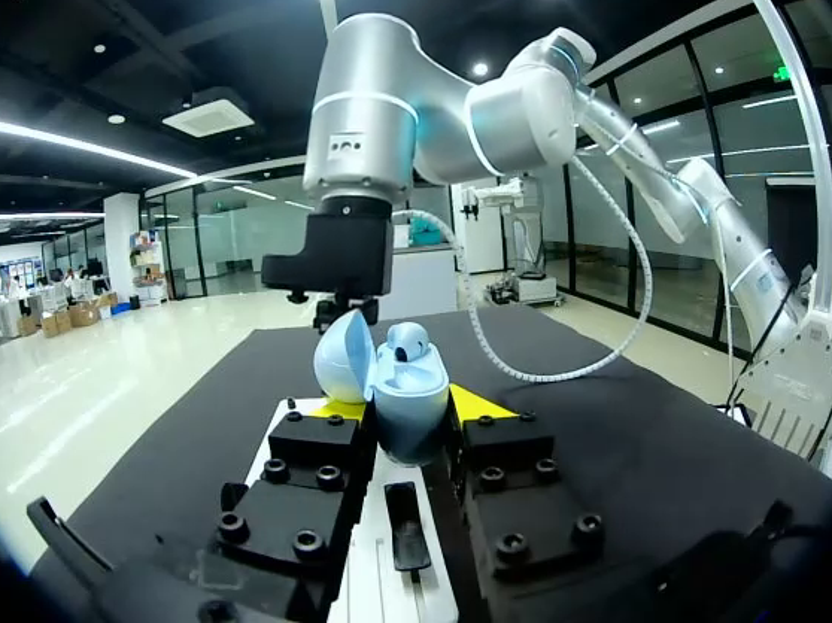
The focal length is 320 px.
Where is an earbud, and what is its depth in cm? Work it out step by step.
Location: (407, 339)
Endpoints: (386, 342), (428, 342)
Apparent size = 428 − 386 = 42 px
Actual size ≈ 1.5 cm
Depth = focal length × actual size / apparent size = 320 × 1.5 / 42 = 11.4 cm
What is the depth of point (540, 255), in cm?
333.5
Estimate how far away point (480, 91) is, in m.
0.271
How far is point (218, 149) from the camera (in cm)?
385.7
